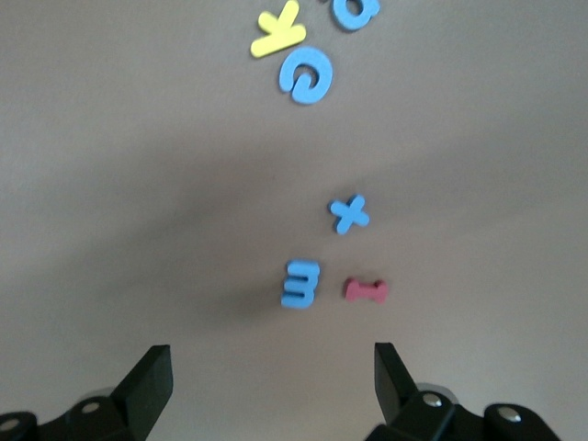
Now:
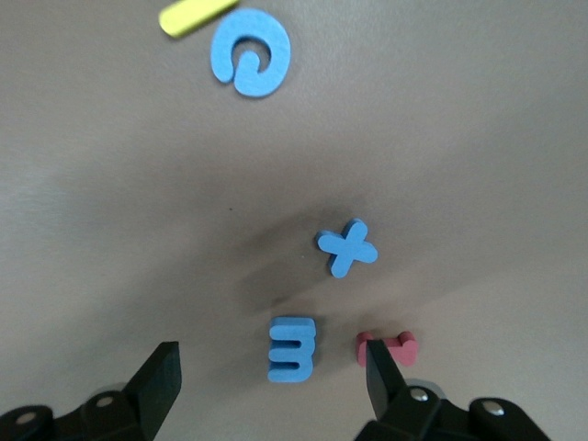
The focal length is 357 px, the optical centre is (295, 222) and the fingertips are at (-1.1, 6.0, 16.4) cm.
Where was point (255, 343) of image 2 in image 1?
[274, 276]
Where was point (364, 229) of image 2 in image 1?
[362, 201]
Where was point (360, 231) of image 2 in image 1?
[360, 203]
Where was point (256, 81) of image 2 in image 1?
[306, 94]
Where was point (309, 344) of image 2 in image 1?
[313, 281]
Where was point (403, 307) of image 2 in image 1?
[382, 261]
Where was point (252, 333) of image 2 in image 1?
[273, 269]
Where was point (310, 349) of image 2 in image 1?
[314, 285]
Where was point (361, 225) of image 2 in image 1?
[361, 198]
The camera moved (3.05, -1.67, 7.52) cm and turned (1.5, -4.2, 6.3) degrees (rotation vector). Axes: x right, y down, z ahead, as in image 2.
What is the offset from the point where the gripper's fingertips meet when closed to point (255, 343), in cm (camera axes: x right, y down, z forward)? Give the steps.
Same point in image 1: (274, 276)
Lens distortion: small
Without the rotation = (274, 276) rotated by (-1.5, 4.2, -6.3) degrees = (307, 286)
Shift in y = 286 - 343 = -57 px
Pixels from centre = 286 - 222 = 64 px
Depth = (focal length * move down - pixels from centre * move ahead) / shift = (357 * (-1.67) - 64 * 7.52) / (-57) = (-596.19 - 481.28) / (-57) = -1077.47 / (-57) = 18.9 cm
Right of the camera = (x - centre x) * depth / focal length = (255 - 295) * 18.9 / 357 = -2.1 cm
Down from the camera = (y - centre y) * depth / focal length = (343 - 222) * 18.9 / 357 = 6.4 cm
Offset = (right, down, depth) - fingertips = (-2.1, 6.4, 18.9) - (-1.1, 6.0, 16.4) = (-1.0, 0.4, 2.5) cm
Between the fingers? no
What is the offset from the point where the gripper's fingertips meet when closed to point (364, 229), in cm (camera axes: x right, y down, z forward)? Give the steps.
Same point in image 1: (362, 201)
Lens distortion: small
Without the rotation = (362, 201) rotated by (-1.5, 4.2, -6.3) degrees = (387, 201)
Shift in y = 201 - 229 = -28 px
Pixels from centre = 201 - 222 = -21 px
Depth = (focal length * move down - pixels from centre * move ahead) / shift = (357 * (-1.67) - (-21) * 7.52) / (-28) = (-596.19 - (-157.92)) / (-28) = -438.27 / (-28) = 15.7 cm
Right of the camera = (x - centre x) * depth / focal length = (364 - 295) * 15.7 / 357 = 3.0 cm
Down from the camera = (y - centre y) * depth / focal length = (229 - 222) * 15.7 / 357 = 0.3 cm
Offset = (right, down, depth) - fingertips = (3.0, 0.3, 15.7) - (-1.1, 6.0, 16.4) = (4.1, -5.7, -0.7) cm
Between the fingers? no
